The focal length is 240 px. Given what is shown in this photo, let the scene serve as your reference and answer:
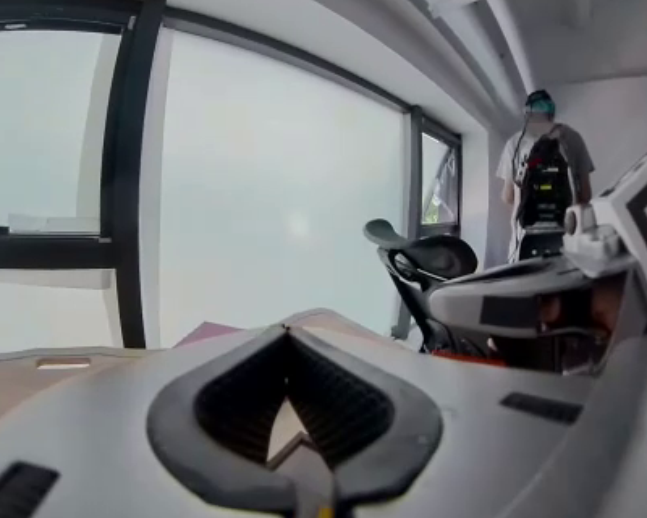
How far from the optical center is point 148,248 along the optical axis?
713 mm

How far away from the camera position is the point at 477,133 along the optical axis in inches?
77.76

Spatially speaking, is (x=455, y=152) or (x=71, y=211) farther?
(x=455, y=152)

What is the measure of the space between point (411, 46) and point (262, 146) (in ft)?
3.116

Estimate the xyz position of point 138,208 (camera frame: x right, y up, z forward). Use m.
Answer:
(-0.552, 0.134, 0.592)

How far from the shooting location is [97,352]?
0.381 meters

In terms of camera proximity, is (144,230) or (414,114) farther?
(414,114)

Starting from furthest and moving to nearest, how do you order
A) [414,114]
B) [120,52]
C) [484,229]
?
1. [484,229]
2. [414,114]
3. [120,52]

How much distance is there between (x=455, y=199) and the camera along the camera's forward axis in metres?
2.274

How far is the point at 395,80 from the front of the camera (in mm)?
1134

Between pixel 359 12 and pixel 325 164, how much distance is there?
714 millimetres

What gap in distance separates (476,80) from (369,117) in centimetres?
98.5

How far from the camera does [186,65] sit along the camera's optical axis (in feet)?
2.060

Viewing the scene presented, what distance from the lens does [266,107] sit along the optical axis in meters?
0.886

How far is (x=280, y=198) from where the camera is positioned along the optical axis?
1033 millimetres

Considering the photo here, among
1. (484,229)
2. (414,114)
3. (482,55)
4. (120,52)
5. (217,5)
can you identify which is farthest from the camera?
(484,229)

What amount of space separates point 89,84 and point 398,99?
166.8 centimetres

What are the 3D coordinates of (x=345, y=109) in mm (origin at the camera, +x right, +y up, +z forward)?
(144, 806, 1179)

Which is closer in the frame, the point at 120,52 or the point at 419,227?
the point at 120,52

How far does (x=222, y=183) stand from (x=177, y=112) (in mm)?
321

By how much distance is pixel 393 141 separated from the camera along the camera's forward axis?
1.513 metres

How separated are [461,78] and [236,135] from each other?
1720 millimetres

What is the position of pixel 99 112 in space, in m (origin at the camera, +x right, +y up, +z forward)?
(-0.706, 0.439, 0.481)
